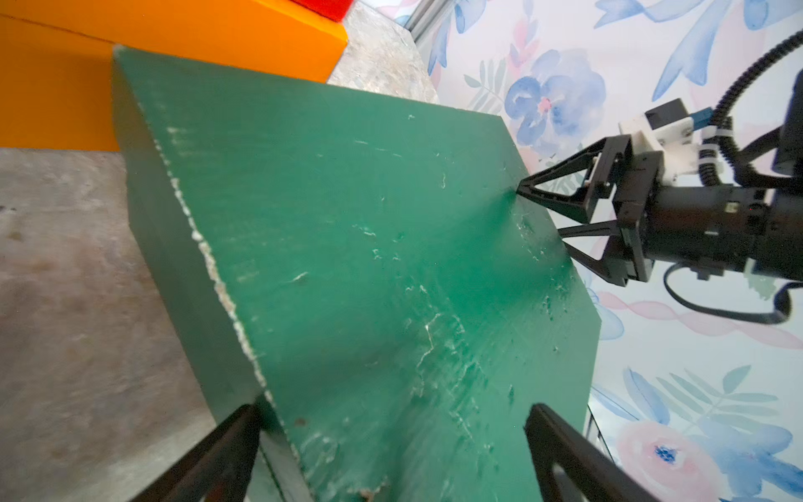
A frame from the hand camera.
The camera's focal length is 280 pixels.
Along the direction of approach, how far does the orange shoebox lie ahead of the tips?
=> 7.4 cm
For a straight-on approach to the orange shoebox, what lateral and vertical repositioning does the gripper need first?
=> 12.0 cm left / 11.4 cm up
